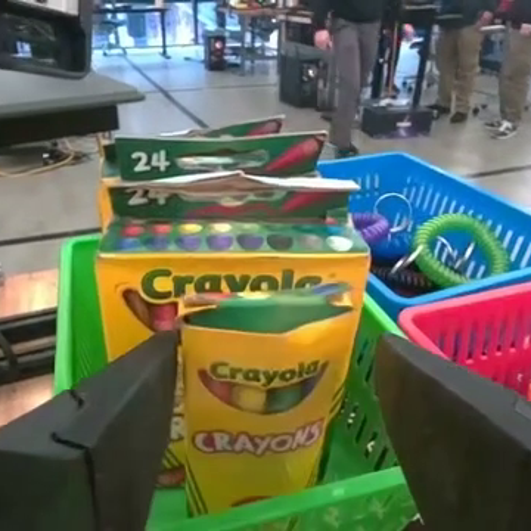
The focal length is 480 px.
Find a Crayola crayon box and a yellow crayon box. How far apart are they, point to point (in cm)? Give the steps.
Crayola crayon box: pixel (224, 230), depth ≈ 13.0 cm
Yellow crayon box: pixel (264, 341), depth ≈ 10.2 cm
Gap in the image plane ≈ 2.7 cm
Depth gap = 13.0 - 10.2 = 2.8 cm
Straight-line distance = sqrt(gap in the image plane^2 + depth gap^2) = sqrt(2.7^2 + 2.8^2) = 3.9 cm
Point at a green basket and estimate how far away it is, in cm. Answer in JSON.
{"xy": [359, 500], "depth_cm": 11.7}
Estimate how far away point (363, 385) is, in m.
0.181
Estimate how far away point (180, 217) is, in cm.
13.5
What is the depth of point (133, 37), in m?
5.484
